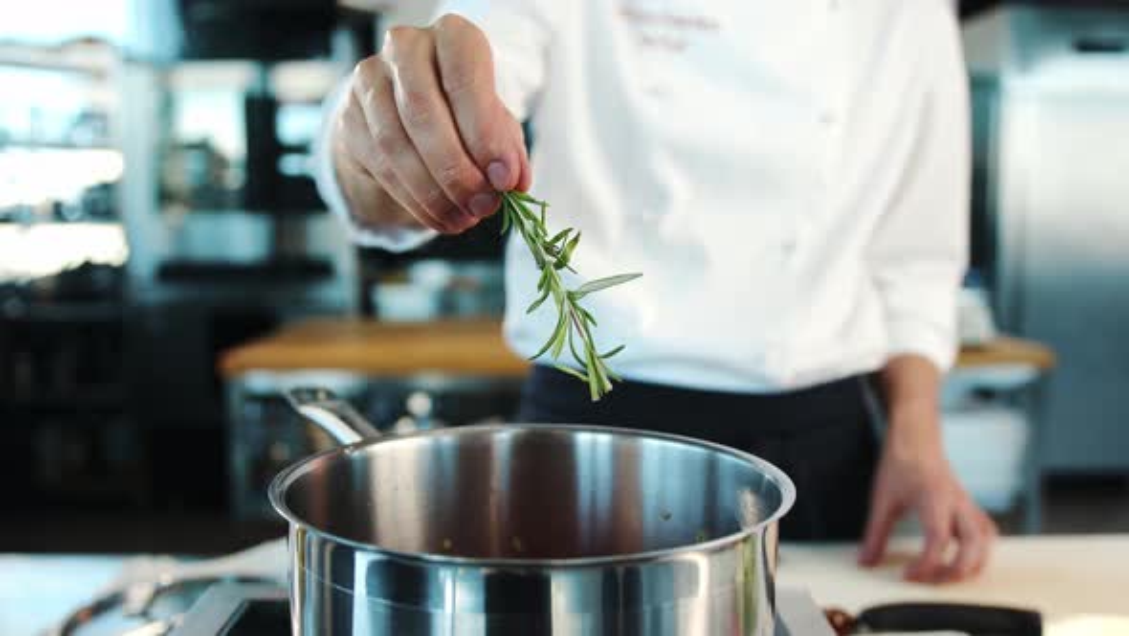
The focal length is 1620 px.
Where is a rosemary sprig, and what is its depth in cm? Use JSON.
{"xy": [559, 294], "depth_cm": 77.6}
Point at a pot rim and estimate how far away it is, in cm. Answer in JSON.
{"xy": [521, 562], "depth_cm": 65.2}
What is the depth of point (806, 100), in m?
1.104
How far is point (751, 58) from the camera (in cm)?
108.9
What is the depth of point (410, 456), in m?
0.782
